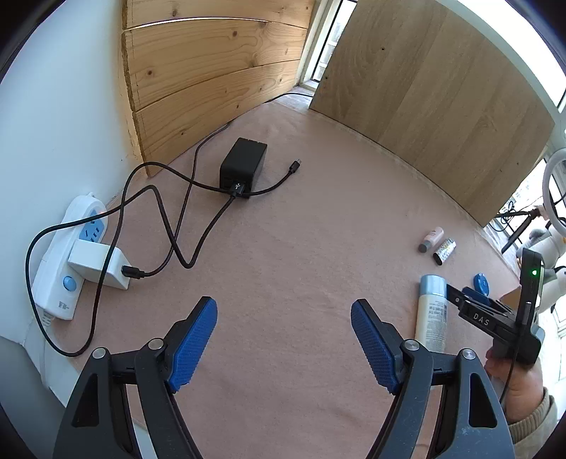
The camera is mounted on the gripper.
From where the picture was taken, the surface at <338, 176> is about 31.2 cm away.
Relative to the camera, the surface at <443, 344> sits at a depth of 19.1 cm.
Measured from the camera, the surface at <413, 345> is 6.8 cm away.
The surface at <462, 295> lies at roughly 20.0 cm from the camera.
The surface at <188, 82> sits 18.9 cm from the camera.
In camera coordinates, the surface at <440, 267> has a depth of 27.7 cm.
